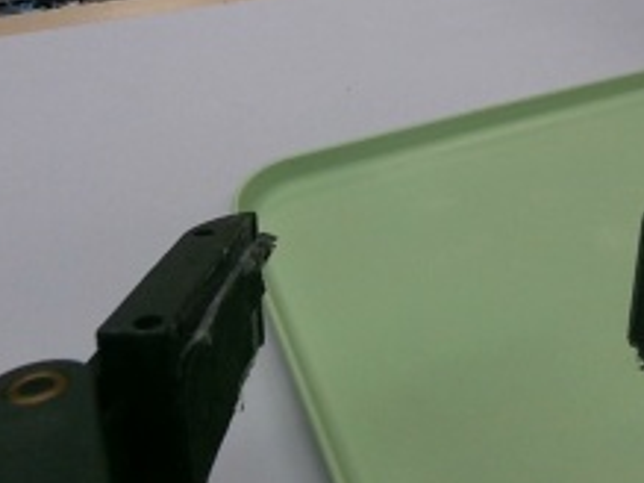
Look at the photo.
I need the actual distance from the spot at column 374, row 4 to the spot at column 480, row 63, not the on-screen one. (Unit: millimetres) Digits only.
118
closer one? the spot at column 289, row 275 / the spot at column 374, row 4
spot at column 289, row 275
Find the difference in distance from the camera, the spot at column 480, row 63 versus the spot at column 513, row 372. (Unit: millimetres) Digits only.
171
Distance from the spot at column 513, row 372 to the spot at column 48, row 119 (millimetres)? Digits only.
295
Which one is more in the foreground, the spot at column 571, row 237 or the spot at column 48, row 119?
spot at column 571, row 237
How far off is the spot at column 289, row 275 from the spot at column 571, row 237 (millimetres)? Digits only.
124
